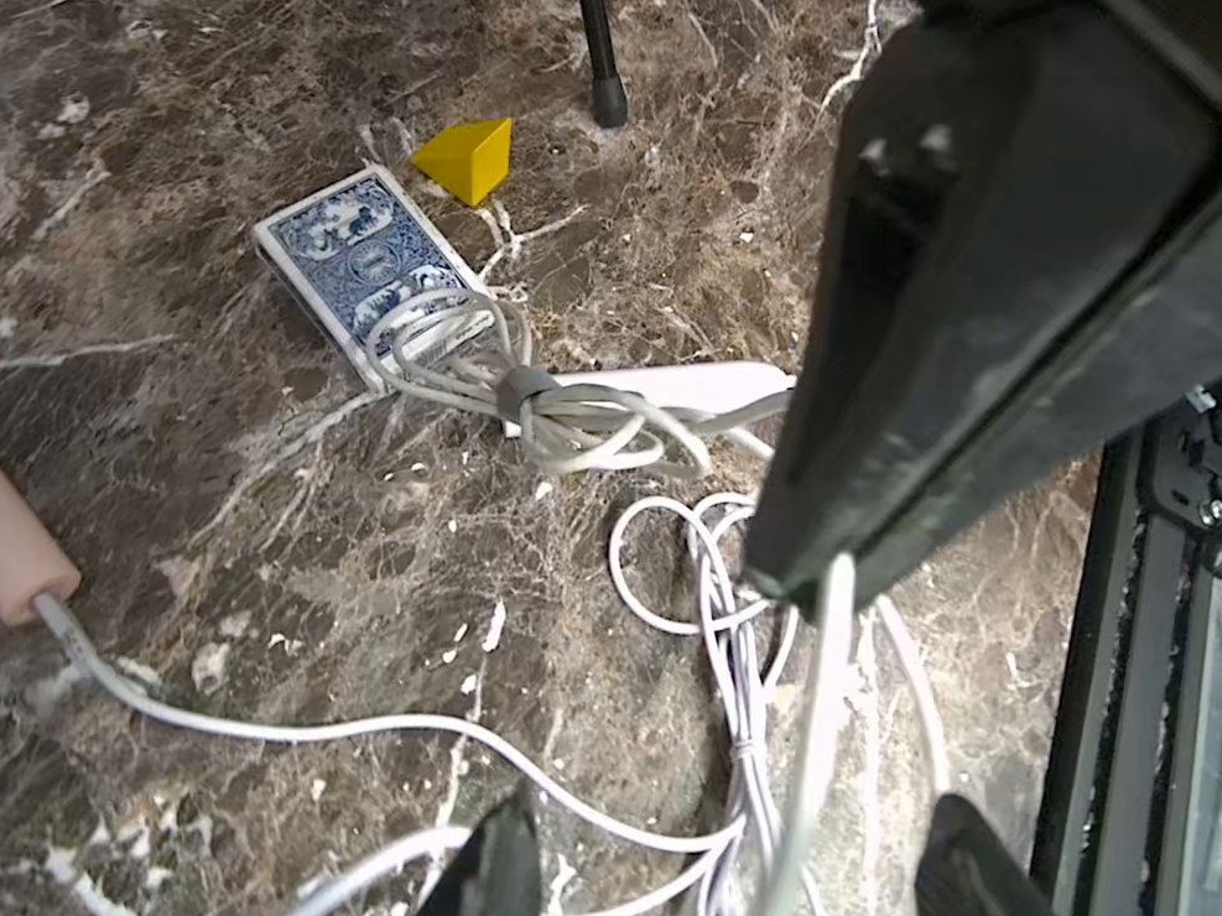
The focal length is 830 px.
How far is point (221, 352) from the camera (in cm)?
36.1
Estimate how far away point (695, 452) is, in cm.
38.6
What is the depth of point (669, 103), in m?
0.493
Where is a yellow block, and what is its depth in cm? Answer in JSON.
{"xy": [467, 157], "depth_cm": 40.1}
